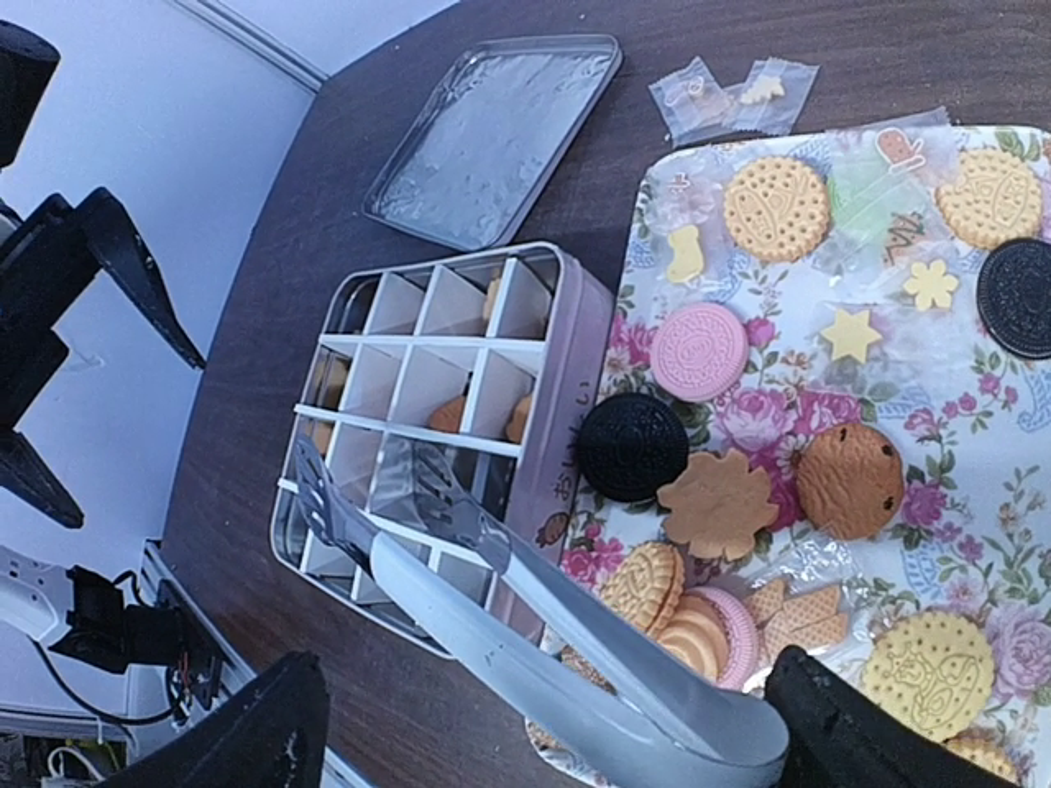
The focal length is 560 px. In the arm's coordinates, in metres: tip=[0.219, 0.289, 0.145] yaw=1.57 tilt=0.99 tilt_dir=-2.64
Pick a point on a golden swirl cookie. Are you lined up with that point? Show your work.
Golden swirl cookie: at (644, 590)
Spot straight below the gripper: (542, 687)
Error right in the picture ≈ -0.026 m (as if seen from straight overhead; perspective puts the point's pixel right of the landing spot)
Error up in the picture ≈ 0.022 m
Picture right, in the arm's axes = (cos(yaw), sin(yaw)) = (cos(1.57), sin(1.57)) = (0.001, 1.000)
Picture up, in the arm's axes = (-sin(yaw), cos(yaw)) = (-1.000, 0.001)
Move = error right × picture right + error up × picture up = -0.026 × (0.001, 1.000) + 0.022 × (-1.000, 0.001) = (-0.022, -0.026) m
Target = tip + move = (0.219, 0.289) + (-0.022, -0.026) = (0.197, 0.263) m
Distance to move = √((-0.022)² + (-0.026)²) = 0.034 m
Lined up (within 0.02 m)? 0.034 ≥ 0.02, so no
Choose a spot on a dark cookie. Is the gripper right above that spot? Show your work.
Dark cookie: at (851, 485)
Spot straight below the gripper: (542, 687)
Error right in the picture ≈ 0.049 m
Error up in the picture ≈ 0.050 m
Picture right, in the arm's axes = (cos(yaw), sin(yaw)) = (cos(1.57), sin(1.57)) = (0.001, 1.000)
Picture up, in the arm's axes = (-sin(yaw), cos(yaw)) = (-1.000, 0.001)
Move = error right × picture right + error up × picture up = 0.049 × (0.001, 1.000) + 0.050 × (-1.000, 0.001) = (-0.050, 0.049) m
Target = tip + move = (0.219, 0.289) + (-0.050, 0.049) = (0.169, 0.338) m
Distance to move = √((-0.050)² + 0.049²) = 0.070 m
Lined up (within 0.02 m)? 0.070 ≥ 0.02, so no
